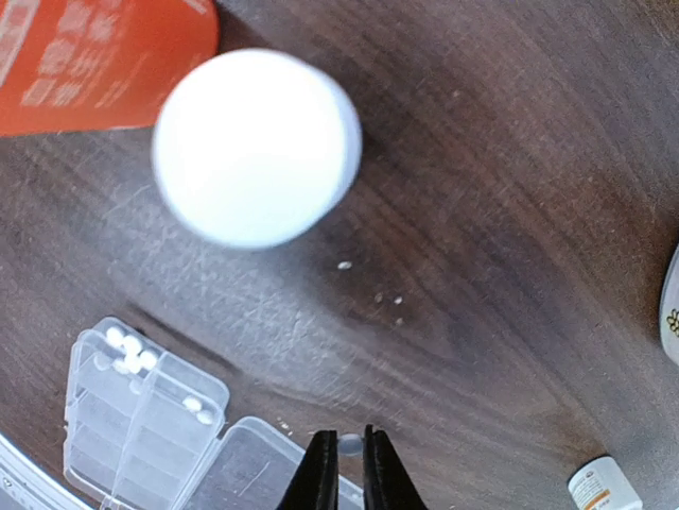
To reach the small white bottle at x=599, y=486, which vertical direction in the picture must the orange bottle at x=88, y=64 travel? Down
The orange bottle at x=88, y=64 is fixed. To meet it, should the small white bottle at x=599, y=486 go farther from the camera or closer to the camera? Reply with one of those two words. Closer
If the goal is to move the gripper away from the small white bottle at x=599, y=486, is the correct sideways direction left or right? Left
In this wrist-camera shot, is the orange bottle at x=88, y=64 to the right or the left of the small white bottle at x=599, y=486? Left
